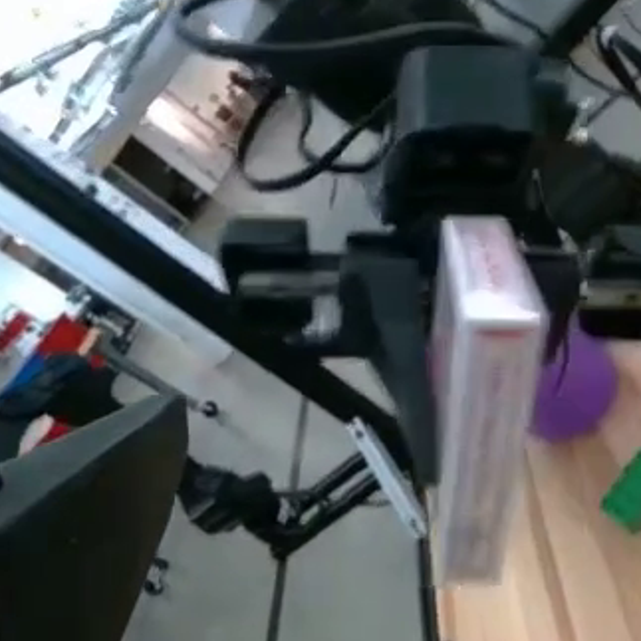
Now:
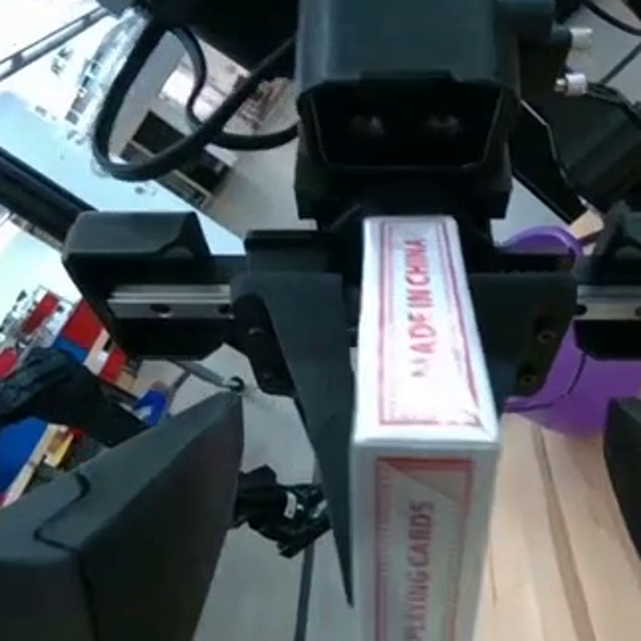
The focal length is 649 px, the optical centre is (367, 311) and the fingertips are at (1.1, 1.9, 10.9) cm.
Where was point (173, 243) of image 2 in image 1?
[293, 239]
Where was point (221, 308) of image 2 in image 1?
[321, 288]
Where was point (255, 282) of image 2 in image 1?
[356, 265]
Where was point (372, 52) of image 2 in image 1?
[451, 111]
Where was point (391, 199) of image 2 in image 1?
[453, 209]
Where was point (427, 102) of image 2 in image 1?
[484, 144]
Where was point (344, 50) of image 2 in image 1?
[433, 109]
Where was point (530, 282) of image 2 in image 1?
[551, 268]
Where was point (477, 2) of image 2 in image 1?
[518, 81]
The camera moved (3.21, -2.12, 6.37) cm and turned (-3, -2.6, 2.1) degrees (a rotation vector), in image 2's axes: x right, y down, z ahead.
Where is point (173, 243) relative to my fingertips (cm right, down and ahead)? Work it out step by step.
In image 1: (293, 239)
Lens distortion: small
With the camera's turn undone = (293, 239) rotated by (3, 2.6, -2.1) degrees = (319, 207)
Parallax in x = 319 - 173 = 146 px
Pixels from centre = 319 - 367 = -48 px
Depth = (focal length × move right - pixels from centre × move ahead) / parallax = (649 × 3.21 - (-48) × 6.37) / 146 = (2083.29 - (-305.76)) / 146 = 2389.05 / 146 = 16.4 cm
Right of the camera = (x - centre x) × depth / focal length = (173 - 367) × 16.4 / 649 = -4.9 cm
Down from the camera = (y - centre y) × depth / focal length = (243 - 311) × 16.4 / 649 = -1.7 cm
From the fingertips = (right, down, depth) - fingertips = (-4.9, -1.7, 16.4) - (1.1, 1.9, 10.9) = (-6.0, -3.6, 5.5) cm
Between the fingers? no
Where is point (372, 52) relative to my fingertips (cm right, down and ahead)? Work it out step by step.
In image 1: (451, 111)
Lens distortion: small
With the camera's turn undone = (451, 111) rotated by (3, 2.6, -2.1) degrees = (475, 68)
Parallax in x = 475 - 372 = 103 px
Pixels from centre = 475 - 367 = 108 px
Depth = (focal length × move right - pixels from centre × move ahead) / parallax = (649 × 3.21 - 108 × 6.37) / 103 = (2083.29 - 687.96) / 103 = 1395.33 / 103 = 13.5 cm
Right of the camera = (x - centre x) × depth / focal length = (372 - 367) × 13.5 / 649 = 0.1 cm
Down from the camera = (y - centre y) × depth / focal length = (52 - 311) × 13.5 / 649 = -5.4 cm
From the fingertips = (right, down, depth) - fingertips = (0.1, -5.4, 13.5) - (1.1, 1.9, 10.9) = (-1.0, -7.3, 2.6) cm
Between the fingers? no
